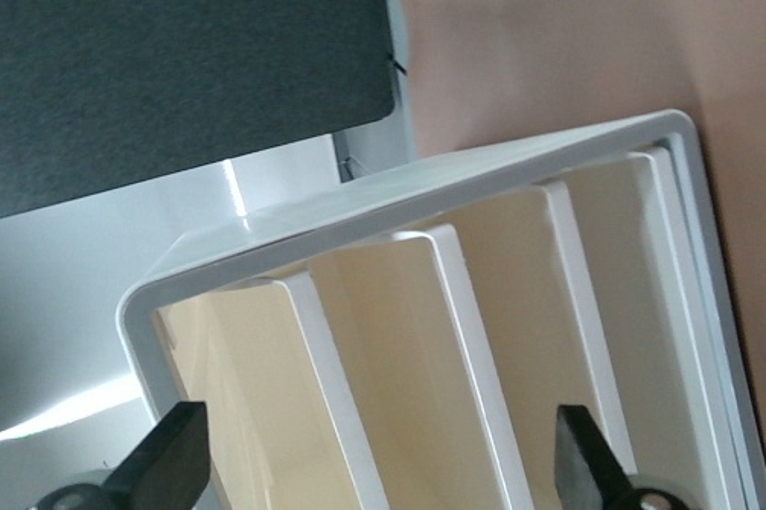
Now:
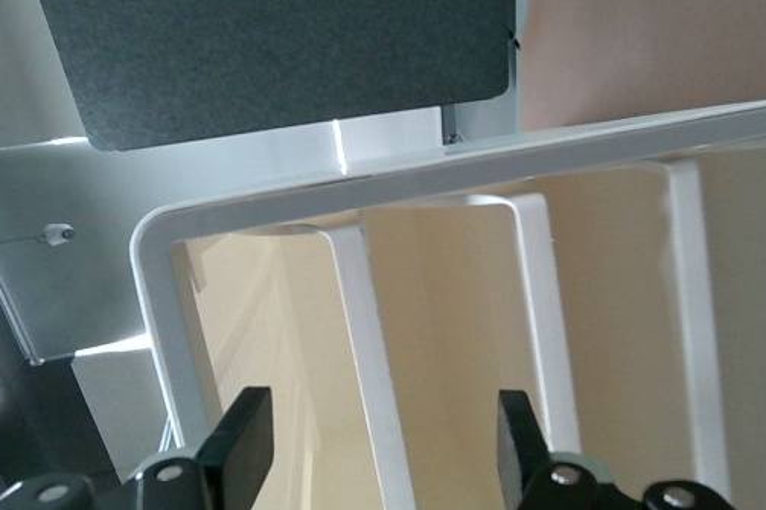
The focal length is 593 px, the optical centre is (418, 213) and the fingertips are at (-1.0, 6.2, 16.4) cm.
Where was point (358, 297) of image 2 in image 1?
[316, 330]
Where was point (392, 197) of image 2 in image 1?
[332, 244]
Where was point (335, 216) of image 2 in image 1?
[287, 267]
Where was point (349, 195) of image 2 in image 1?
[298, 248]
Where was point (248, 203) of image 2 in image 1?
[216, 267]
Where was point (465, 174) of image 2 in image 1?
[388, 217]
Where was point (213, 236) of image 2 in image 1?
[188, 299]
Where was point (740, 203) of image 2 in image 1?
[603, 207]
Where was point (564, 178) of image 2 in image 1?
[467, 209]
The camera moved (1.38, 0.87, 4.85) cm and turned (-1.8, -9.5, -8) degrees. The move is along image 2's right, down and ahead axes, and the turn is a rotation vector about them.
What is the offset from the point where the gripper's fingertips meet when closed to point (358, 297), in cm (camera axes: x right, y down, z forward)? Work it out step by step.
Same point in image 1: (316, 330)
Lens distortion: small
With the camera's turn undone = (316, 330) rotated by (1.8, 9.5, 8) degrees = (402, 301)
Parallax in x = 402 - 358 = 44 px
Pixels from centre = 402 - 418 = -16 px
Depth = (focal length * move right - pixels from centre * move ahead) / parallax = (593 * 1.38 - (-16) * 4.85) / 44 = (818.34 - (-77.6)) / 44 = 895.94 / 44 = 20.4 cm
Right of the camera = (x - centre x) * depth / focal length = (358 - 418) * 20.4 / 593 = -2.1 cm
Down from the camera = (y - centre y) * depth / focal length = (297 - 213) * 20.4 / 593 = 2.9 cm
From the fingertips = (right, down, depth) - fingertips = (-2.1, 2.9, 20.4) - (-1.0, 6.2, 16.4) = (-1.1, -3.3, 4.0) cm
Would closing now pinch that exact spot? no
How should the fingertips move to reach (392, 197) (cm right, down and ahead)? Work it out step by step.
Same point in image 1: (332, 244)
Lens distortion: small
With the camera's turn undone = (332, 244) rotated by (1.8, 9.5, 8) degrees = (429, 220)
Parallax in x = 429 - 392 = 37 px
Pixels from centre = 429 - 418 = 11 px
Depth = (focal length * move right - pixels from centre * move ahead) / parallax = (593 * 1.38 - 11 * 4.85) / 37 = (818.34 - 53.35) / 37 = 764.99 / 37 = 20.7 cm
Right of the camera = (x - centre x) * depth / focal length = (392 - 418) * 20.7 / 593 = -0.9 cm
Down from the camera = (y - centre y) * depth / focal length = (197 - 213) * 20.7 / 593 = -0.6 cm
From the fingertips = (right, down, depth) - fingertips = (-0.9, -0.6, 20.7) - (-1.0, 6.2, 16.4) = (0.1, -6.8, 4.3) cm
Would closing now pinch that exact spot? no
